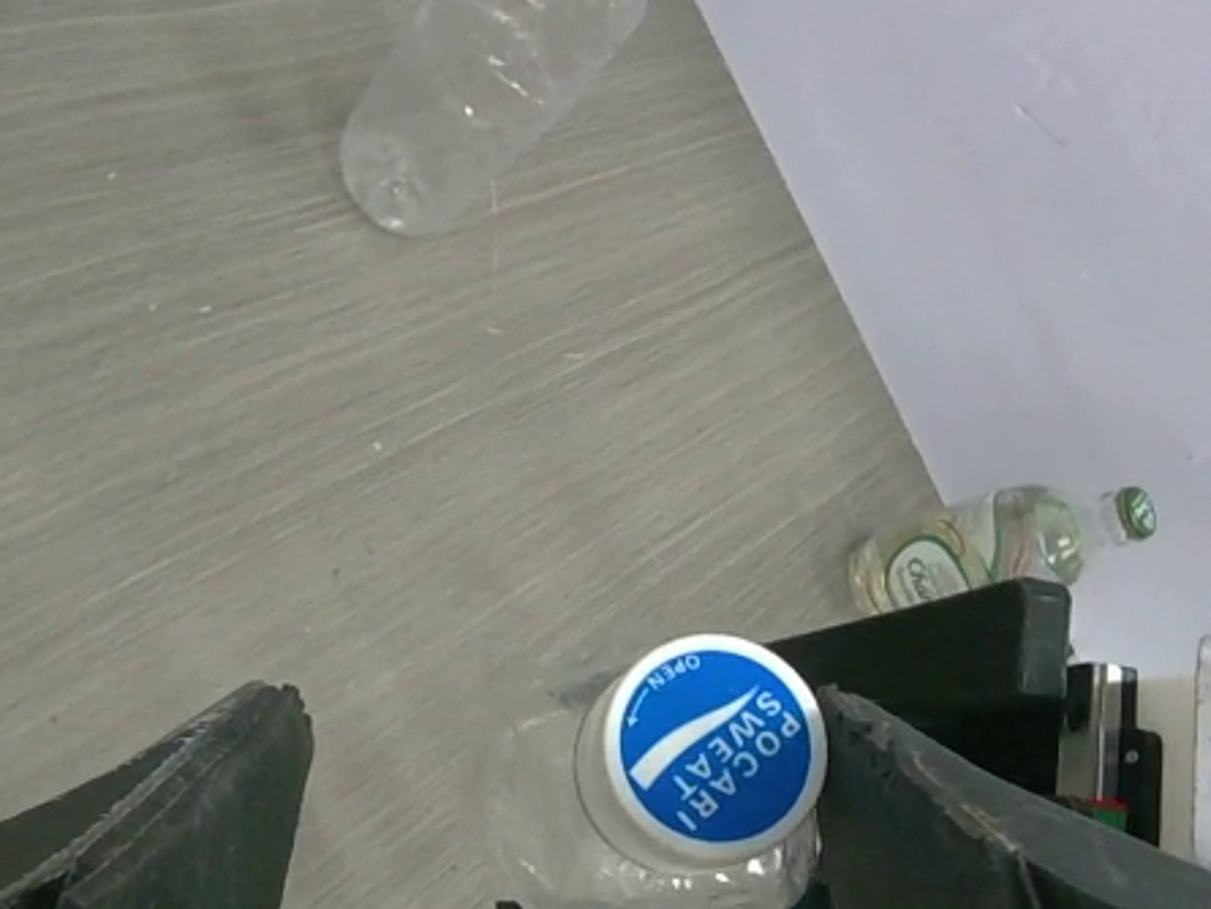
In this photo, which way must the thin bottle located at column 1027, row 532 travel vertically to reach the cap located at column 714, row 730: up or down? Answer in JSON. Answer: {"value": "down"}
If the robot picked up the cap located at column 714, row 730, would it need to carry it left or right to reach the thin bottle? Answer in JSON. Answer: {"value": "right"}
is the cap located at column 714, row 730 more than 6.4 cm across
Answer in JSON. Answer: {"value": false}
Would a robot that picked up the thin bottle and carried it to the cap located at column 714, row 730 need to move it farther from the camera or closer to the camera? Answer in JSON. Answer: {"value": "closer"}
